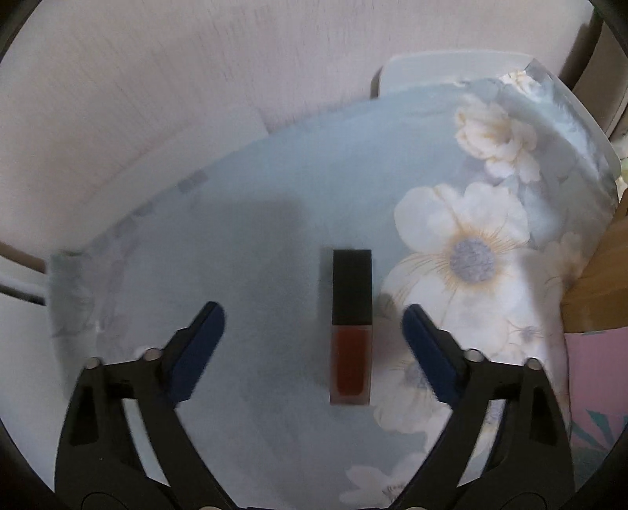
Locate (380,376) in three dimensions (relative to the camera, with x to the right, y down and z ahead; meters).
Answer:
(0.039, 0.070, 0.126)

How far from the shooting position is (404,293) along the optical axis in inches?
5.64

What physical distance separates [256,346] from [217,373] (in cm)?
3.6

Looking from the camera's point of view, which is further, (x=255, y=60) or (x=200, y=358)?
(x=255, y=60)

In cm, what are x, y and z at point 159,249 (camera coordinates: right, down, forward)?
(-12.7, -0.7, 17.0)

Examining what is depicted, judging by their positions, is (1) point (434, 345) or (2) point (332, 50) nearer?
(1) point (434, 345)

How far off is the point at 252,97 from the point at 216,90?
0.031 metres

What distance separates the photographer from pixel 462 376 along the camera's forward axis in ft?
0.194

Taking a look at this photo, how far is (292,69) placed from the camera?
0.480 feet

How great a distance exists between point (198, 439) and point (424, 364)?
160 mm

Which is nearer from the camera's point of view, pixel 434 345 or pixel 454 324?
pixel 434 345

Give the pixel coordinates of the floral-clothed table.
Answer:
(274, 220)

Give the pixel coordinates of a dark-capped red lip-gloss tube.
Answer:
(350, 328)

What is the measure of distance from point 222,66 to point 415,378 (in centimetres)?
24.0

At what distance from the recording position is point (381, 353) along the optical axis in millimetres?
132

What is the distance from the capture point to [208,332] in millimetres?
89

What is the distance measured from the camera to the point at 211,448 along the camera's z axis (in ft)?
0.388

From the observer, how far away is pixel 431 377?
2.95 inches

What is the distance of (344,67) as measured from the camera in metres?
0.159
